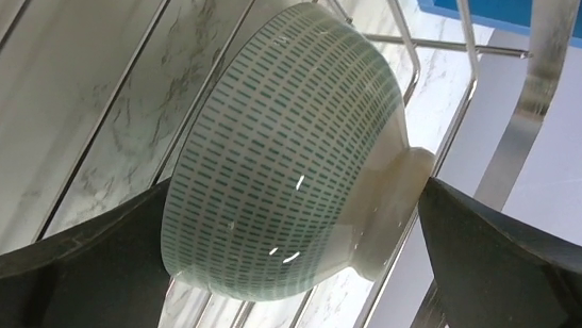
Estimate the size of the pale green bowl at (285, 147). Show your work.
Real span ≈ 8.4 cm
Edge pixels: (235, 299), (369, 42)
Span in the image = sqrt((369 - 235)^2 + (299 - 42)^2) = 290 px
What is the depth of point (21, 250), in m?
0.084
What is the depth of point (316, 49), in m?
0.112
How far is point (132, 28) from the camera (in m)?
0.137
